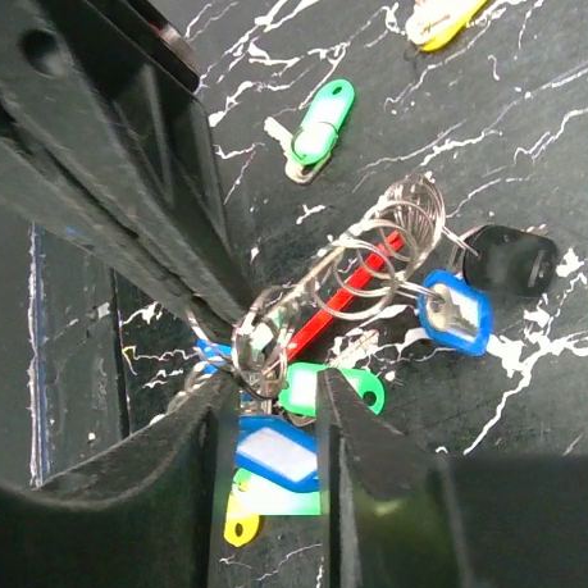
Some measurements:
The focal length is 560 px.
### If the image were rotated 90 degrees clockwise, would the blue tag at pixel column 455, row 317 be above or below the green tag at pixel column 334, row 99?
below

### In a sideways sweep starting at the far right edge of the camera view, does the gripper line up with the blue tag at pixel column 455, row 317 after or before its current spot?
before

